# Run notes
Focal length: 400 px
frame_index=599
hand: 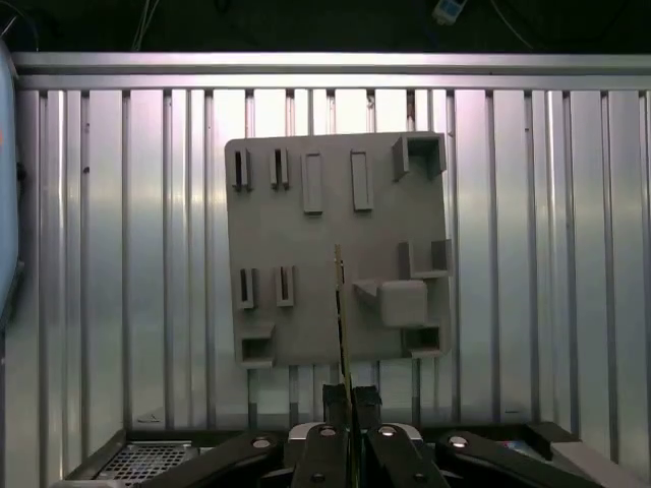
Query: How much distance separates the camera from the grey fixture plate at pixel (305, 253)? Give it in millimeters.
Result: Around 383 millimeters.
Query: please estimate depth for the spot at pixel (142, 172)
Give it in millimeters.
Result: Its depth is about 388 millimeters.
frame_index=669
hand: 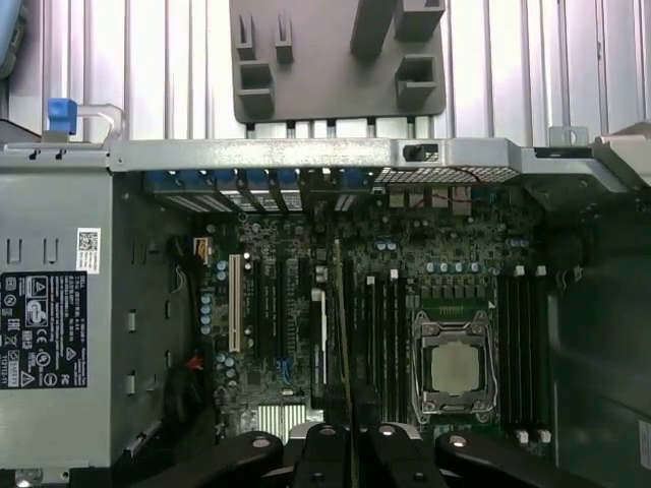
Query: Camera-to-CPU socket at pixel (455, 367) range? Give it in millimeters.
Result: It's roughly 364 millimeters from the lens.
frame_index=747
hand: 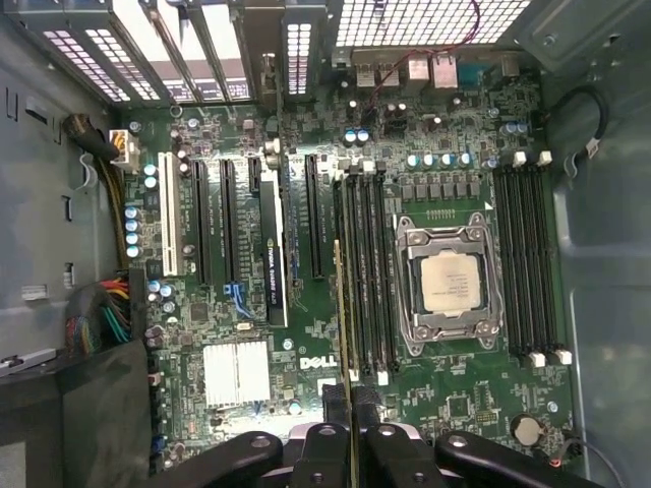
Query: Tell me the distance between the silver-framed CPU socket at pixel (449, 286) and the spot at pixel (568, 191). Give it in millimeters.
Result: 117 millimeters or so.
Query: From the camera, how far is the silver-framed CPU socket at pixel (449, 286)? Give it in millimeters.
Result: Approximately 295 millimeters.
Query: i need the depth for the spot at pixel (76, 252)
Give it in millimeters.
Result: Looks like 234 millimeters.
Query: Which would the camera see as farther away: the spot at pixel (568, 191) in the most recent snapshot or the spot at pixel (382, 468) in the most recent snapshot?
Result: The spot at pixel (568, 191) in the most recent snapshot, it's more distant.
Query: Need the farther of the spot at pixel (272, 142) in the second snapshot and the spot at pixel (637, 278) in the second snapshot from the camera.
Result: The spot at pixel (637, 278) in the second snapshot, it's more distant.
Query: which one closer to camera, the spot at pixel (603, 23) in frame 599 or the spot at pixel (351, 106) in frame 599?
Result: the spot at pixel (351, 106) in frame 599
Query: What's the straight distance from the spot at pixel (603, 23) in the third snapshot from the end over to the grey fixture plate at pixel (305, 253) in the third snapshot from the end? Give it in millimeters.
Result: Estimated: 1456 millimeters.
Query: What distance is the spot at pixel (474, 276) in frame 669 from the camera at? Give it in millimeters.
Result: Roughly 375 millimeters from the viewpoint.
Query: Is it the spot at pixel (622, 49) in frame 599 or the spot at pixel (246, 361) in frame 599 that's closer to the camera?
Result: The spot at pixel (246, 361) in frame 599 is in front.
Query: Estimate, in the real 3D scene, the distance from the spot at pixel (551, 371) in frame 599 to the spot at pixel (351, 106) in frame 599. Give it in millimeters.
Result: It's about 328 millimeters.
